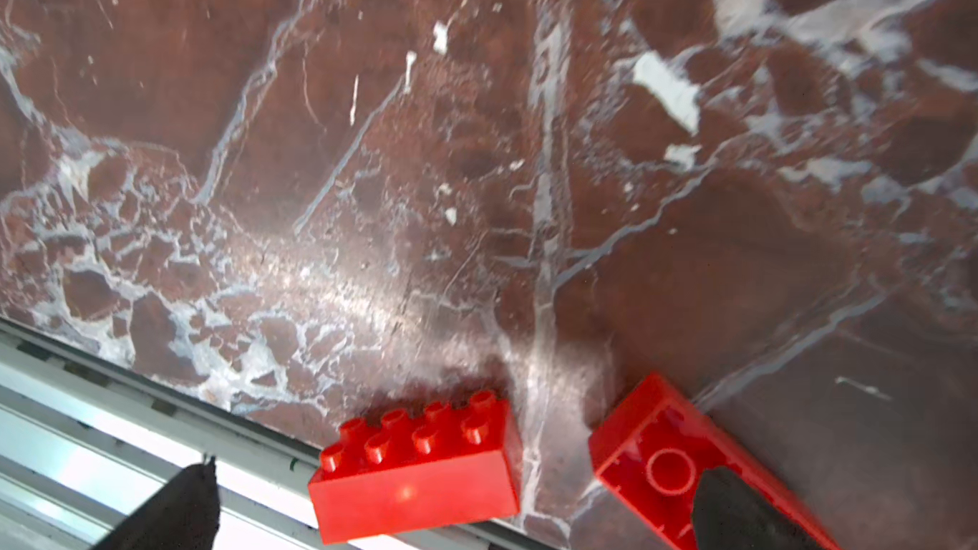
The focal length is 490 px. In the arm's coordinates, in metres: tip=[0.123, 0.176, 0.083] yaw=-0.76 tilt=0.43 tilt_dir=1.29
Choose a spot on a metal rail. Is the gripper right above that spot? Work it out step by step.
Metal rail: at (1, 375)
Where the gripper would land: (488, 346)
Offset right in the picture ≈ -0.209 m
Offset up in the picture ≈ -0.024 m
Picture right, in the arm's axes = (cos(yaw), sin(yaw)) = (cos(-0.76), sin(-0.76)) = (0.725, -0.689)
Picture up, in the arm's axes = (-sin(yaw), cos(yaw)) = (0.689, 0.725)
Move = offset right * picture right + offset up * picture up = -0.209 * (0.725, -0.689) + (-0.024) * (0.689, 0.725) = (-0.168, 0.127) m
Target = tip + move = (0.123, 0.176) + (-0.168, 0.127) = (-0.045, 0.303) m
Length of the move = sqrt((-0.168)^2 + 0.127^2) = 0.211 m
Lined up (within 0.02 m)? 0.211 >= 0.02, so no
